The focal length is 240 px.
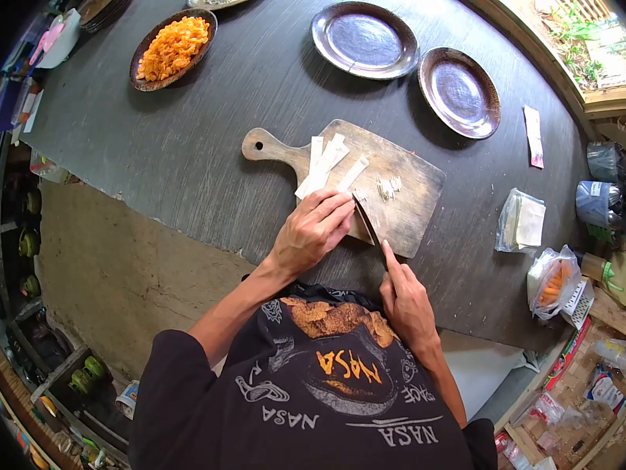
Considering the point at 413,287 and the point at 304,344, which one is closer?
the point at 304,344

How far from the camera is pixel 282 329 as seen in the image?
0.285 metres

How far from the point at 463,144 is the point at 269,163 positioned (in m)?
0.350

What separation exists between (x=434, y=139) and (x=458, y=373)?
0.717 metres

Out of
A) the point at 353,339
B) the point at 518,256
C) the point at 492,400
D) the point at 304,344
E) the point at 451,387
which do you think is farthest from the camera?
the point at 492,400

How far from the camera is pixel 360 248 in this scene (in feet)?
1.264

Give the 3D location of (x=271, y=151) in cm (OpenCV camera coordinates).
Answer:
(-6.2, -12.3, 33.7)

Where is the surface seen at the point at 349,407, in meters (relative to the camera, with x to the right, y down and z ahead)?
(0.030, 0.151, 0.170)

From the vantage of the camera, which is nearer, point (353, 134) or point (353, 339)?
point (353, 339)

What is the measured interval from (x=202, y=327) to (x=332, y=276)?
0.759 ft

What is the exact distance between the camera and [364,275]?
0.393 meters

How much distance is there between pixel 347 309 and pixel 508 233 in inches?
15.26

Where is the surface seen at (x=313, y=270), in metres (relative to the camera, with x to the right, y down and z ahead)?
(0.001, 0.058, 0.388)

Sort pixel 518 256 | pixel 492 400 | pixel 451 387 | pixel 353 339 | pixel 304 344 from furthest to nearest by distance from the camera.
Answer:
pixel 492 400 → pixel 518 256 → pixel 451 387 → pixel 304 344 → pixel 353 339

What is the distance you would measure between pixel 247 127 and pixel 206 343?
1.135 ft

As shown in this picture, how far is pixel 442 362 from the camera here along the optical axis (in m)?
0.314

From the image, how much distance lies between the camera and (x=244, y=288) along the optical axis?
34.7 centimetres

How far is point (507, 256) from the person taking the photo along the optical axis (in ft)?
1.358

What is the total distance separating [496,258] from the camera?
16.21 inches

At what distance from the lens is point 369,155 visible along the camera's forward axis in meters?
0.345

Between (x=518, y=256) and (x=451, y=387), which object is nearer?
(x=451, y=387)

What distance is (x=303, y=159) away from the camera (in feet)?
1.120

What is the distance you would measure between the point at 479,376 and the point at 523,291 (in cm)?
41.0
